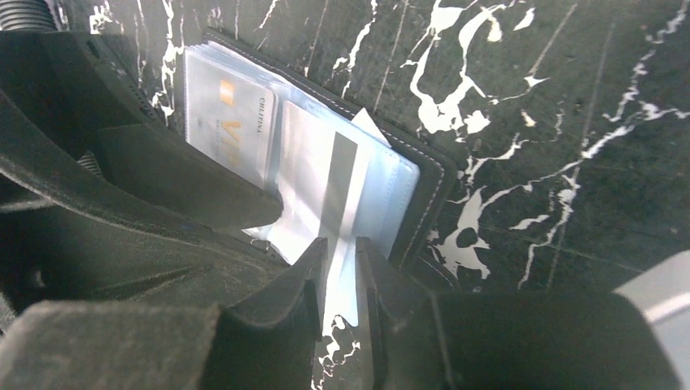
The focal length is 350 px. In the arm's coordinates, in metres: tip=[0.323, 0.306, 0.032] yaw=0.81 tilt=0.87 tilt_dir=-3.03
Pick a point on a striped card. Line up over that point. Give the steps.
Striped card: at (338, 203)
Spot straight below the gripper: (365, 230)
Gap right in the image ≈ -0.010 m
Gap up in the image ≈ 0.013 m
Image right, in the arm's axes = (cos(yaw), sin(yaw)) = (cos(0.81), sin(0.81)) = (0.689, 0.724)
Image up, in the arm's axes = (-sin(yaw), cos(yaw)) = (-0.724, 0.689)
Move = gap right · image right + gap up · image up = -0.010 · (0.689, 0.724) + 0.013 · (-0.724, 0.689) = (-0.016, 0.002) m
New position = tip + move = (0.323, 0.306) + (-0.016, 0.002) = (0.307, 0.308) m
Distance to move = √((-0.016)² + 0.002²) = 0.016 m
Lined up before the move (within 0.02 m)? 0.016 < 0.02, so yes
